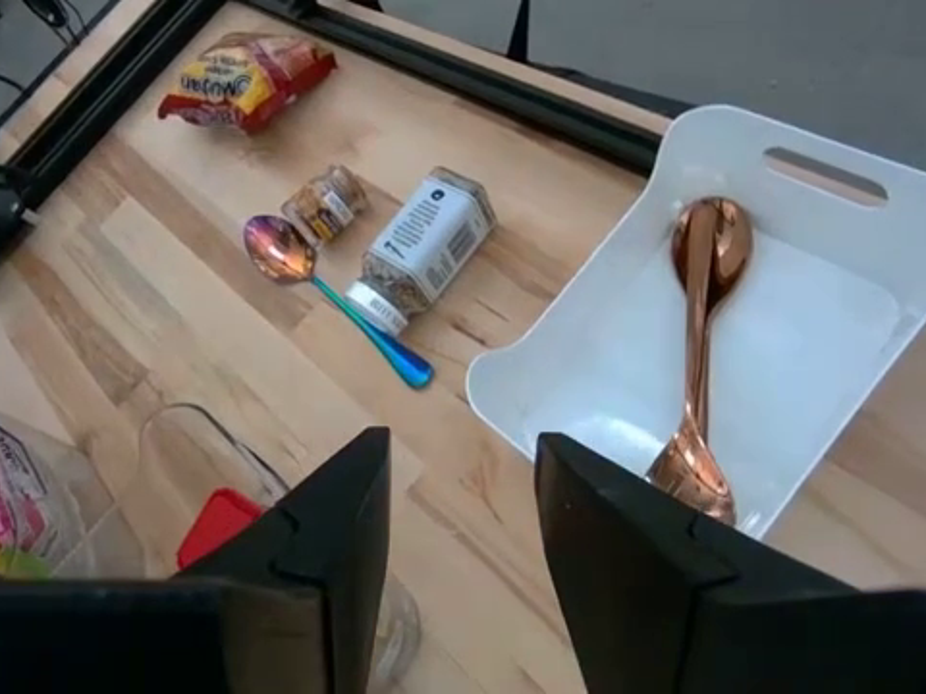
Of the spice jar at (427, 236) and the copper spoon at (699, 367), the more remote from the camera is the spice jar.
Between the white tray at (871, 330) and the teal-handled spoon at (400, 355), the one that comes first in depth is the white tray.
Measured along its longest side, the spice jar at (427, 236) is about 109 millimeters.
Measured point to point, the white tray at (871, 330) and the teal-handled spoon at (400, 355) are 257 millimeters apart.
